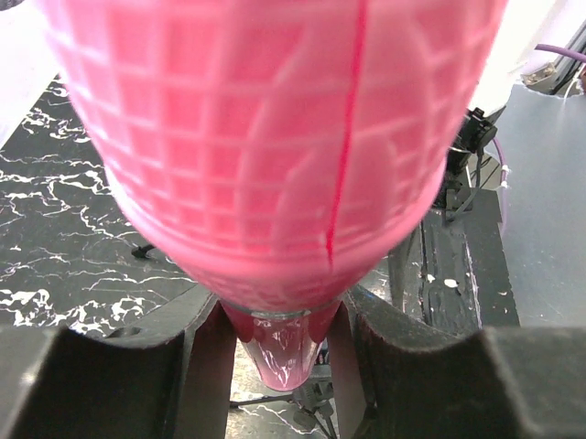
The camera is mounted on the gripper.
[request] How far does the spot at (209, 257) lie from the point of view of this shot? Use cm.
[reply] 6.3 centimeters
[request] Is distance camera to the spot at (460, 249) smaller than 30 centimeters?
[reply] no
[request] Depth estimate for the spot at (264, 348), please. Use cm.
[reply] 11.4 centimeters
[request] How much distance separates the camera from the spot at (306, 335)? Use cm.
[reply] 10.6 centimeters
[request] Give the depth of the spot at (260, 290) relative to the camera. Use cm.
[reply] 7.1 centimeters
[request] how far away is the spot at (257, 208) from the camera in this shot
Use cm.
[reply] 5.4 centimeters
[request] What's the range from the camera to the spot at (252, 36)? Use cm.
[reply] 3.8 centimeters
